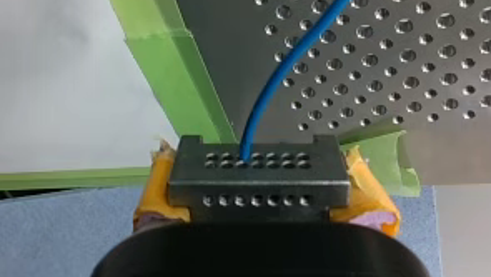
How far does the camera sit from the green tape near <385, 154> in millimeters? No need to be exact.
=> 337 mm
